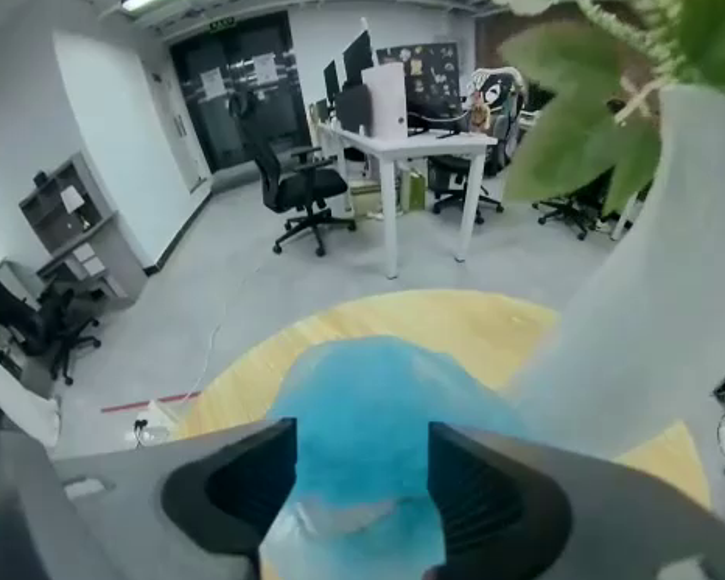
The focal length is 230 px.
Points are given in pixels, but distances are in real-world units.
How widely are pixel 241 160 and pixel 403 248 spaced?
147.22 inches

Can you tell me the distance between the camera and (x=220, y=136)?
330.4 centimetres

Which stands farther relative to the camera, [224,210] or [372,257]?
[224,210]

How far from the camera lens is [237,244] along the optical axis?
1.988 meters

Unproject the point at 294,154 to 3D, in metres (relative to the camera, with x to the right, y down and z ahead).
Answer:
(-0.523, -1.071, 1.693)

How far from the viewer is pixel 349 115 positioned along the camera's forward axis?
122.7cm

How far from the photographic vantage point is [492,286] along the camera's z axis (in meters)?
1.305

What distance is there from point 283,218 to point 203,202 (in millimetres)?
1894

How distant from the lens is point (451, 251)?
5.231 feet

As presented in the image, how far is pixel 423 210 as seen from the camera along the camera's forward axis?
209.8cm

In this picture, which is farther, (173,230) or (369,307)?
(173,230)

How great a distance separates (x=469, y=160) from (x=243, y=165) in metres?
3.770

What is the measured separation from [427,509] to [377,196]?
83.78 inches

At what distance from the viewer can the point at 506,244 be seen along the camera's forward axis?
1617mm

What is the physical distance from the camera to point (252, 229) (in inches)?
85.73

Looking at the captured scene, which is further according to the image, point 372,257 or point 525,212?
point 525,212

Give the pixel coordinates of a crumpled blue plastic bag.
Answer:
[367, 400]

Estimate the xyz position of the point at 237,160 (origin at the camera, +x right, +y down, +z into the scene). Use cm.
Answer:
(-220.0, -233.7, 365.1)
